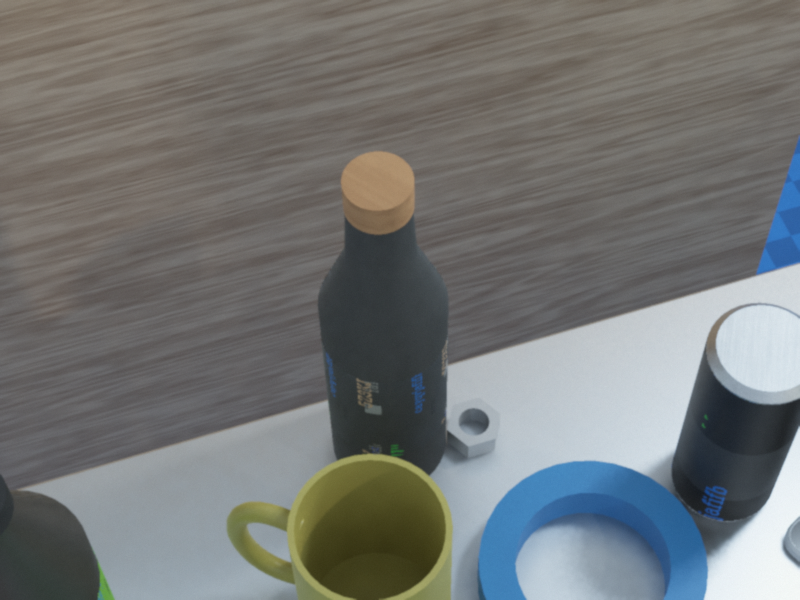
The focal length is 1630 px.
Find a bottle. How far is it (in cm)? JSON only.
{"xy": [384, 323], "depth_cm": 71.6}
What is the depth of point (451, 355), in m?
1.355
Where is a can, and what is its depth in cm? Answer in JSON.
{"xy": [740, 413], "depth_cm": 73.5}
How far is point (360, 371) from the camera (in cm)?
74.3
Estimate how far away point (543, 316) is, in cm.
135.0
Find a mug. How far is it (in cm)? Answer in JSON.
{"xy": [357, 533], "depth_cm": 80.0}
